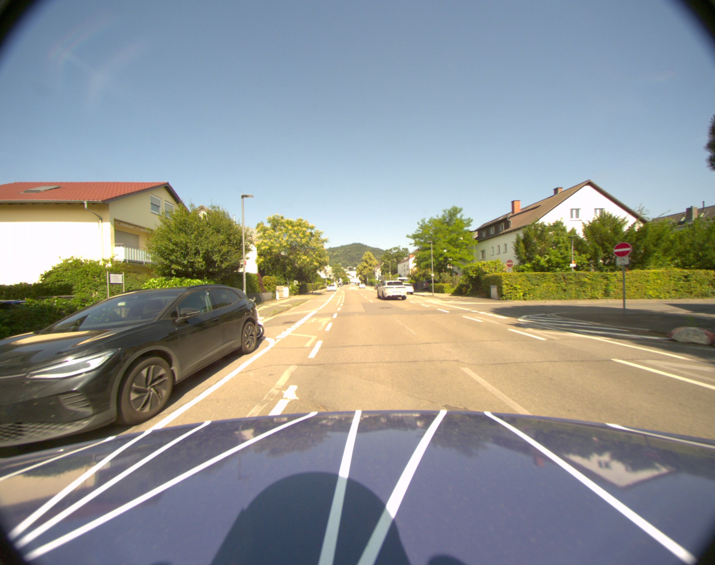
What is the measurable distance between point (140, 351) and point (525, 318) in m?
13.1

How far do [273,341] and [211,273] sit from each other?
8.39 m

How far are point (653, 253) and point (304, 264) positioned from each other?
3027cm

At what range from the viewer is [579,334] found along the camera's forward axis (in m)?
7.76

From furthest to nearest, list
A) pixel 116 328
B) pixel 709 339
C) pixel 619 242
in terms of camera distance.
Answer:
pixel 619 242
pixel 709 339
pixel 116 328

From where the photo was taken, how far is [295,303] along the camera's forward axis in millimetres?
21250

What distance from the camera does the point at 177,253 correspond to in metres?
12.6

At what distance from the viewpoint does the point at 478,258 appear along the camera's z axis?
3307 cm

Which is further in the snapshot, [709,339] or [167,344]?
[709,339]

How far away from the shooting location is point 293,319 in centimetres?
1214

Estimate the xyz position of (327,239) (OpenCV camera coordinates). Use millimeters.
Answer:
(-4124, -5977, 32649)

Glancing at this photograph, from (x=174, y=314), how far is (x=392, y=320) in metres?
8.67

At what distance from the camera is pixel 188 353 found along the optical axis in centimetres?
374

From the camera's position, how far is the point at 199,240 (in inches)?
505

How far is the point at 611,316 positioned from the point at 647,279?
9.91 metres

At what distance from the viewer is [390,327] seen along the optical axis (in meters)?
9.52

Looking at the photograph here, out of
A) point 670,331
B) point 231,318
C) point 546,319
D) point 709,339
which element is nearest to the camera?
point 231,318

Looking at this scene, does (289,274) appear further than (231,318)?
Yes

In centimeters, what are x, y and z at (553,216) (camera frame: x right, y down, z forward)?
(1810, -635, 2333)

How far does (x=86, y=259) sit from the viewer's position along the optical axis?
50.0 feet

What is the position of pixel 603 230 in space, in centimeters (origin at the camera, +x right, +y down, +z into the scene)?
(1809, -402, 1854)

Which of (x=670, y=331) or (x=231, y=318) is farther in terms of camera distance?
(x=670, y=331)

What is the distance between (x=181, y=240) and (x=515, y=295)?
68.7 ft
